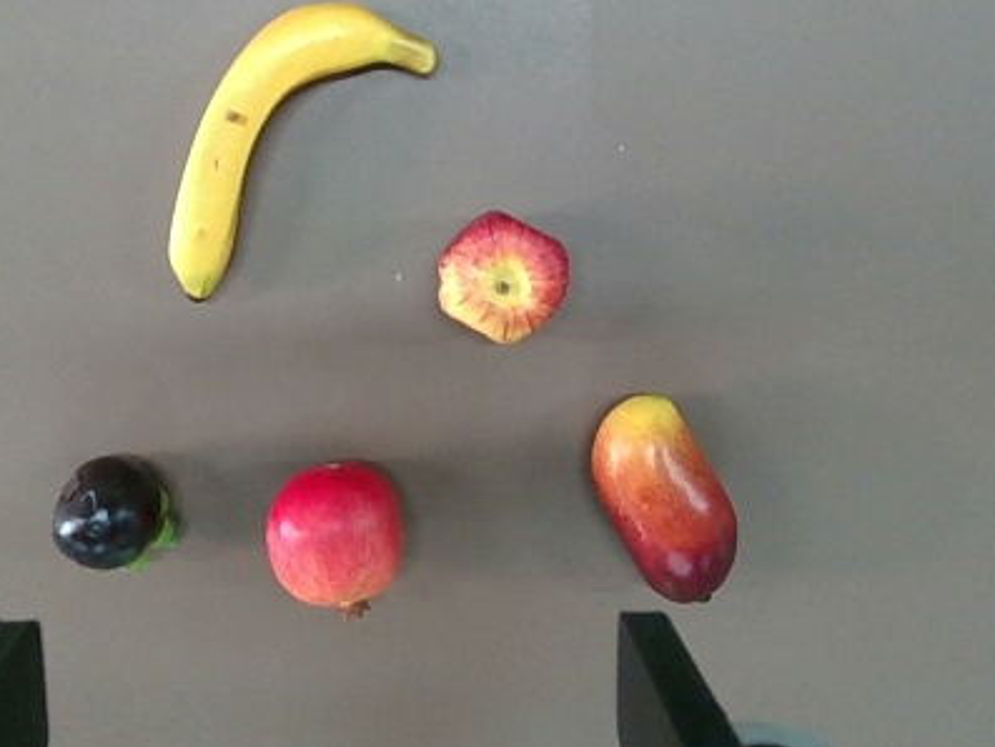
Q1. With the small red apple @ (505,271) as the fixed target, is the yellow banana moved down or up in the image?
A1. down

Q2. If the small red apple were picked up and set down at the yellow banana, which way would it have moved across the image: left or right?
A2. left

